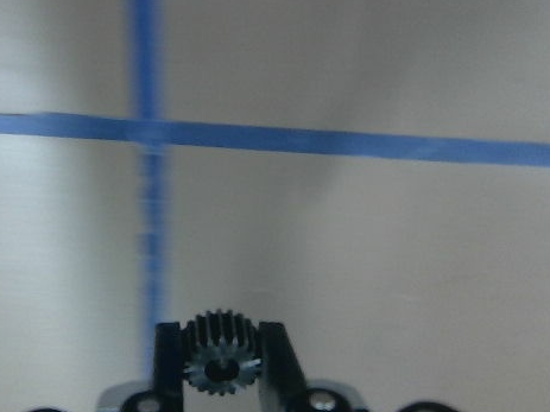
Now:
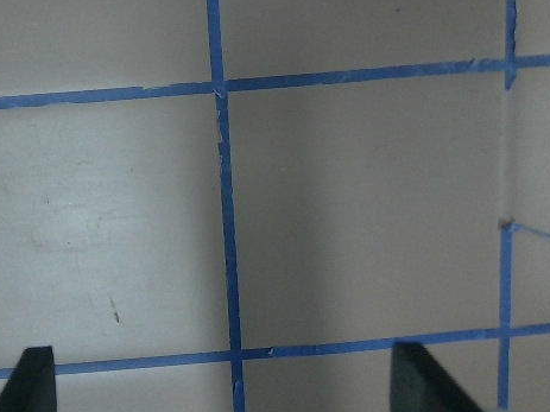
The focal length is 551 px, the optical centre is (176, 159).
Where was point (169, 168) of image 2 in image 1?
[103, 256]
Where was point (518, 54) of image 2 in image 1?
out of view
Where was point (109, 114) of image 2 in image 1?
out of view
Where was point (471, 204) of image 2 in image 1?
out of view
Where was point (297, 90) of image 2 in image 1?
[377, 162]
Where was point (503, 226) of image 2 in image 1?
out of view
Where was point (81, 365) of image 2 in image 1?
out of view
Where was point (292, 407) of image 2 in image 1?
out of view
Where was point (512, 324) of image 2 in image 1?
out of view
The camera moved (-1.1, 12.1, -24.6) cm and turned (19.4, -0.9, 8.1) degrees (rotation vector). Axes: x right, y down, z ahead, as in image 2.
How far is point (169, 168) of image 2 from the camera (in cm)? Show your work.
Same point in image 1: (103, 256)
Lens distortion: small
With the camera's turn undone = (103, 256) rotated by (-19.4, 0.9, -8.1) degrees = (133, 479)
Disparity in y = 479 - 168 = 311 px
Pixels from centre = 479 - 159 = 320 px
Depth = (focal length * move down - pixels from centre * move ahead) / disparity = (551 * 12.1 - 320 * (-24.6)) / 311 = (6667.1 - (-7872)) / 311 = 14539.1 / 311 = 46.7 cm
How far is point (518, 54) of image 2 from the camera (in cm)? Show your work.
Same point in image 1: out of view, so can't triangulate
Depth ~ 45.6 cm
